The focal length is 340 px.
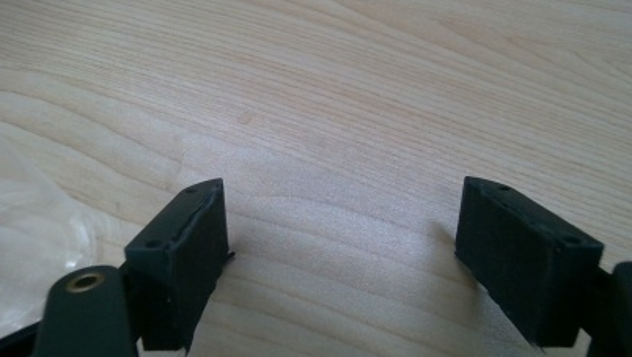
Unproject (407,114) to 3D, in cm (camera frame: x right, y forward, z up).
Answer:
(3.5, 13.0, 2.5)

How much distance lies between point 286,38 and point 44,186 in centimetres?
10.9

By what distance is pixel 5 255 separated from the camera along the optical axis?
0.102 metres

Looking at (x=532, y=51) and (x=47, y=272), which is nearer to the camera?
(x=47, y=272)

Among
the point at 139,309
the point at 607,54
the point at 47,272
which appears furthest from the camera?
the point at 607,54

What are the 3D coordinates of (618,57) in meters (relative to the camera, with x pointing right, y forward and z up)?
(0.129, 0.146, 0.052)

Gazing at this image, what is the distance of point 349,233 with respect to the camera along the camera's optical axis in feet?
0.351

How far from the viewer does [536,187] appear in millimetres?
115

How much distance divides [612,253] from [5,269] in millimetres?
182

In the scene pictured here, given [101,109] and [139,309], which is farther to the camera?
[101,109]

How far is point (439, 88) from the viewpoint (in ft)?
0.448

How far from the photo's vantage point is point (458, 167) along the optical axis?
119 millimetres

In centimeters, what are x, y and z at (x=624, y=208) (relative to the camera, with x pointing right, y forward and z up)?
(10.0, 11.2, -1.0)

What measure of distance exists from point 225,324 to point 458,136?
10.0cm

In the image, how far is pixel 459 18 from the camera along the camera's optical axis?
0.520 feet

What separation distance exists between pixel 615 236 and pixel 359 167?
0.270 feet

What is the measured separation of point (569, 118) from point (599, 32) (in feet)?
0.193

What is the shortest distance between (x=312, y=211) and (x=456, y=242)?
4.5 centimetres

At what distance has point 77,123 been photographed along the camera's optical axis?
127mm

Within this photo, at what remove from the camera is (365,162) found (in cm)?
11.9

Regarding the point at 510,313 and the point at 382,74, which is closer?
the point at 510,313

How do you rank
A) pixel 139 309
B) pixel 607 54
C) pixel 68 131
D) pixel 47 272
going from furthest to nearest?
pixel 607 54, pixel 68 131, pixel 47 272, pixel 139 309

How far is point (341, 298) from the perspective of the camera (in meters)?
0.098
